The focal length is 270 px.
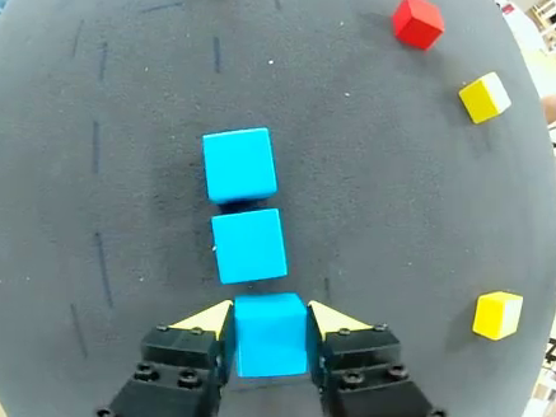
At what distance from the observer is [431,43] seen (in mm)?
156

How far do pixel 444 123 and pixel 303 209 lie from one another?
0.129 meters

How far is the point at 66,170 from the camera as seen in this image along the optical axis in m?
0.132

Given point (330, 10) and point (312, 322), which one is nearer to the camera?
point (312, 322)

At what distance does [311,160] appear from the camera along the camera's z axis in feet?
0.495

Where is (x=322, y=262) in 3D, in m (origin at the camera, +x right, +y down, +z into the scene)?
(0.025, 0.031, 0.149)

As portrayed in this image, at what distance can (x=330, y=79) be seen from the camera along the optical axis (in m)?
0.156

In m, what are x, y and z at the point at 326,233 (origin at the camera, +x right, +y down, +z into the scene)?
(0.027, 0.014, 0.150)

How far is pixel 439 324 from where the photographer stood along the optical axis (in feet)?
0.513

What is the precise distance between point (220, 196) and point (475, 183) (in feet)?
0.610

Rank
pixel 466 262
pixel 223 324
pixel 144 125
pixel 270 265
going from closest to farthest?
pixel 223 324 < pixel 270 265 < pixel 144 125 < pixel 466 262

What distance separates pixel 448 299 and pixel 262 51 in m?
0.215

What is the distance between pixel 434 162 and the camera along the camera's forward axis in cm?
16.2

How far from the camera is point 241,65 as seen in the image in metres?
0.149

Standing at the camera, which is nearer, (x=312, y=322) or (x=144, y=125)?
(x=312, y=322)

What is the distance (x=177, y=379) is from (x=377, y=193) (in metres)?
0.141

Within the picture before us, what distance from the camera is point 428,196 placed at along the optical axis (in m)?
0.159

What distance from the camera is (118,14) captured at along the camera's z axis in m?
0.141

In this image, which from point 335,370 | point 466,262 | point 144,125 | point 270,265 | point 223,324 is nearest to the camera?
point 335,370

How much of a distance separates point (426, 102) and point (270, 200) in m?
0.137

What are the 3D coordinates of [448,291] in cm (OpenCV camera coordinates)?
(12.3, 6.0, 15.8)

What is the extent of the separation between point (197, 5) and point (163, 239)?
0.548 ft

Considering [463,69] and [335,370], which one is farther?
[463,69]
